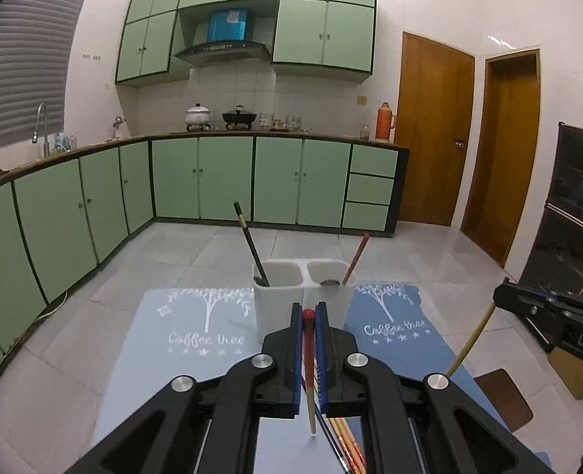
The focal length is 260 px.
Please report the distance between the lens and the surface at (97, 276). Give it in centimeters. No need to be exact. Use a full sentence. The z-distance from the camera to the surface at (97, 276) is 130 centimeters.
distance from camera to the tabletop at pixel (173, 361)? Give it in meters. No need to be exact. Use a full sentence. The distance between the lens and the tabletop at pixel (173, 361) is 0.34 meters.
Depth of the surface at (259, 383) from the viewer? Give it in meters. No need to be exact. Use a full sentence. The surface at (259, 383) sits 0.07 meters from the camera.
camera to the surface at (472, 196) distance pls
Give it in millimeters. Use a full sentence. Seen from the camera, the surface at (472, 196) lies at a depth of 2257 millimeters.
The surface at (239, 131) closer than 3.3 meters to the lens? yep
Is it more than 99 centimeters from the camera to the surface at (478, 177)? yep
